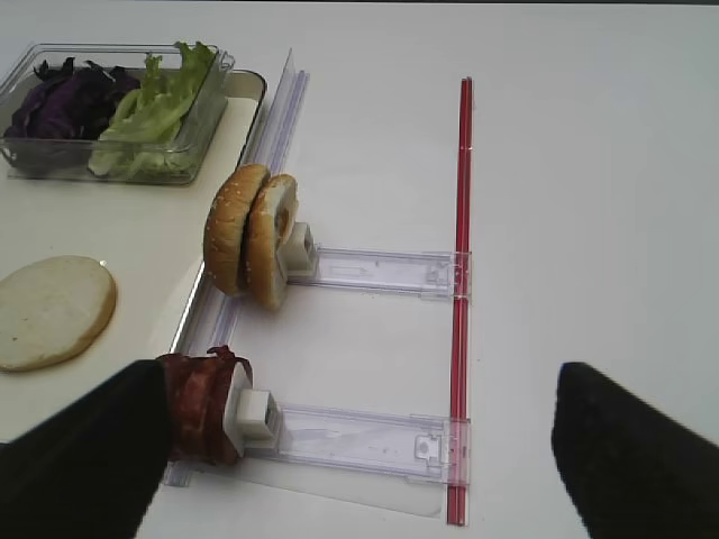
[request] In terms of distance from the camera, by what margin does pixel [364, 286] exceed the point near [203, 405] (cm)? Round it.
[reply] Approx. 11 centimeters.
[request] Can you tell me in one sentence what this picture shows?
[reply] A white table holds a clear container of green and purple leaves, a sesame-topped bun, a pale round disc and a dark red item beside clear plastic holders and a long red strip, with dark gripper fingers at the bottom corners.
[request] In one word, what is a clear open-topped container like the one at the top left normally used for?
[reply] Storage
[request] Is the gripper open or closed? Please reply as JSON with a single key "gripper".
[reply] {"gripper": "open"}
